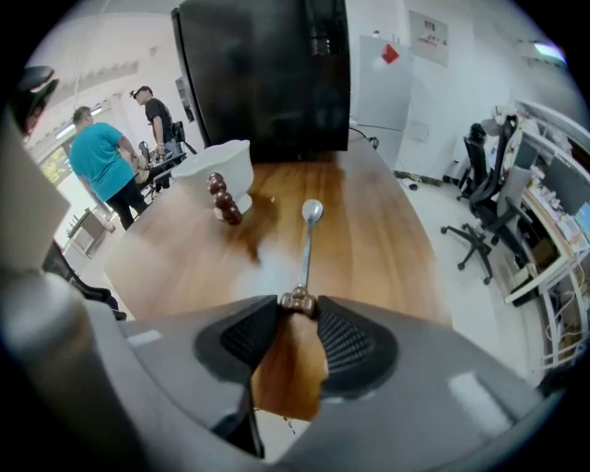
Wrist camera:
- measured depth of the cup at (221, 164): 12cm.
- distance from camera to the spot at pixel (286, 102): 21cm.
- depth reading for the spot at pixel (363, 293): 10cm.
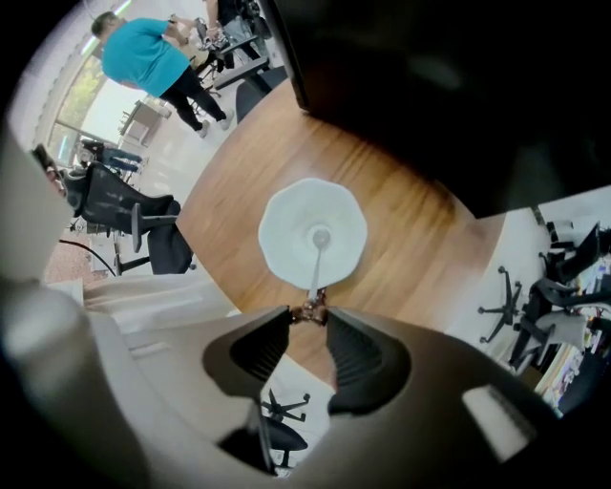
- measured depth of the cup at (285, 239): 14cm.
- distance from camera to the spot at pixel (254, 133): 25cm.
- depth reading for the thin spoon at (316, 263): 14cm.
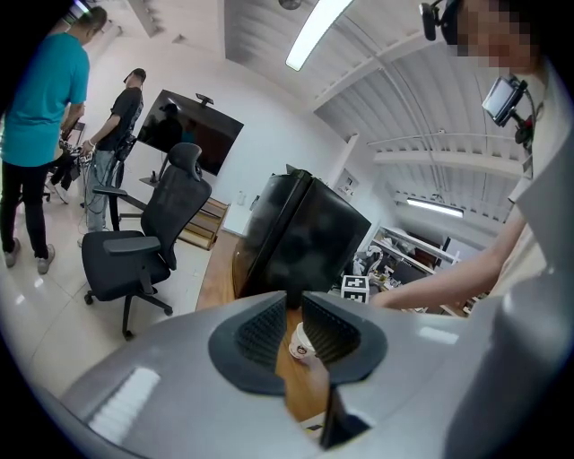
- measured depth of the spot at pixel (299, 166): 195cm.
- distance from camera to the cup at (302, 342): 29cm.
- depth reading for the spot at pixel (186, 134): 113cm.
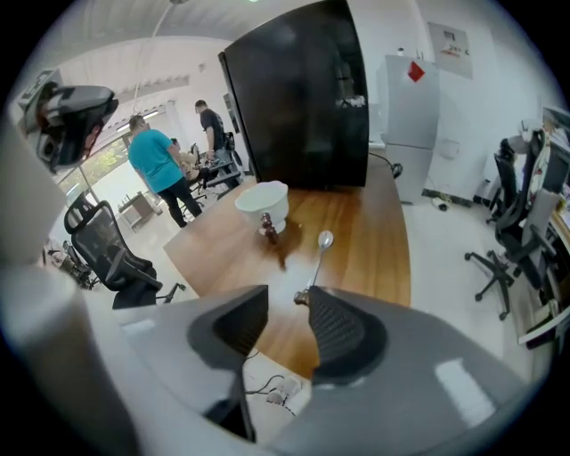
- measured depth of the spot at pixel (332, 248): 22cm.
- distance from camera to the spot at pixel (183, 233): 36cm.
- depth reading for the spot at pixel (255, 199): 26cm.
